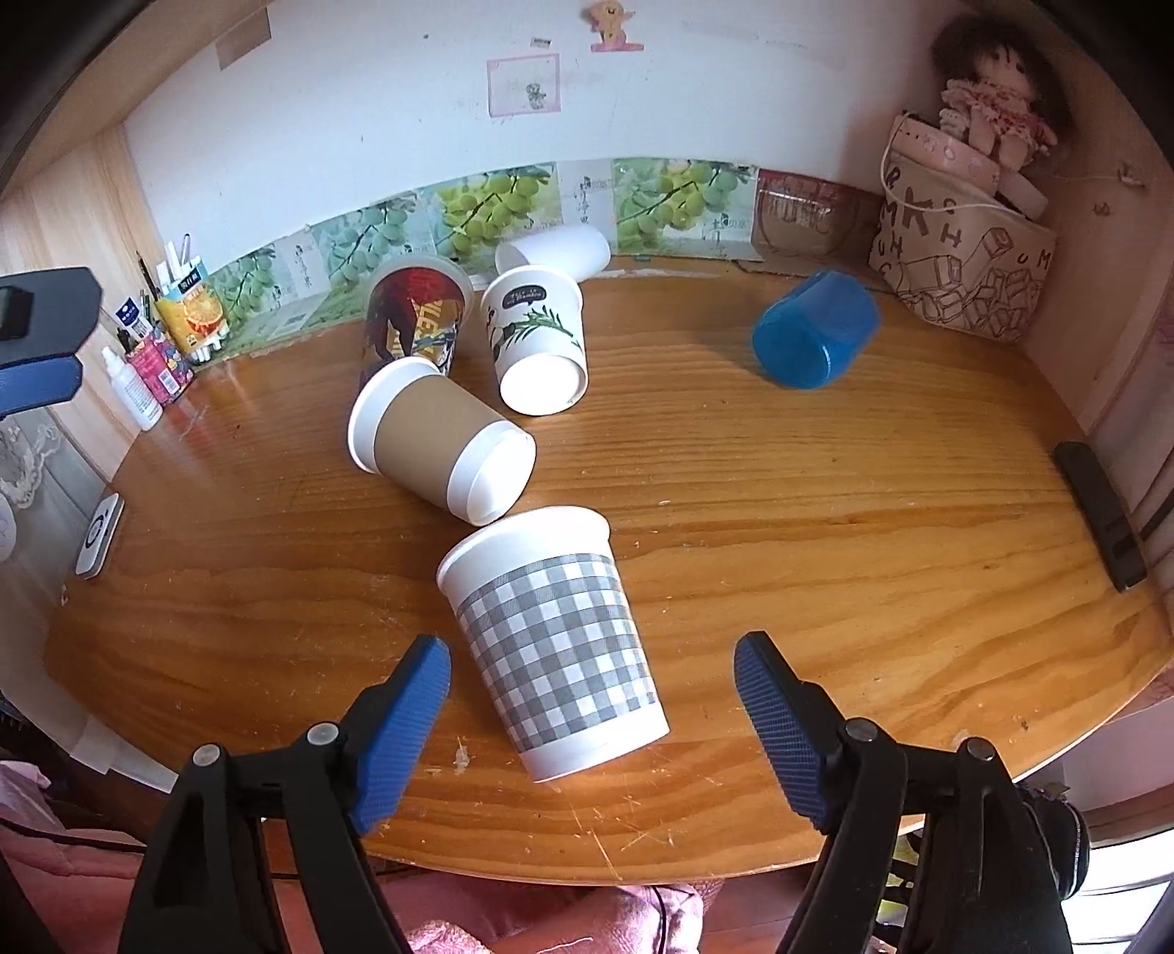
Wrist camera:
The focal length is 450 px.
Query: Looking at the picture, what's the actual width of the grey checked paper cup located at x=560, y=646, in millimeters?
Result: 59
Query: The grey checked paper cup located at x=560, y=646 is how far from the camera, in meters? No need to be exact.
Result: 0.14
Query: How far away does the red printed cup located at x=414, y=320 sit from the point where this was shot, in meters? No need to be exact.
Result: 0.25
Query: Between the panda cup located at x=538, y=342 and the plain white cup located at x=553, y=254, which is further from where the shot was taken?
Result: plain white cup
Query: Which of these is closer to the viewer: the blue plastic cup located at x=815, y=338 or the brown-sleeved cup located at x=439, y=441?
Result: brown-sleeved cup
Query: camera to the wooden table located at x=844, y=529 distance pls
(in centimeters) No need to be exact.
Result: 22
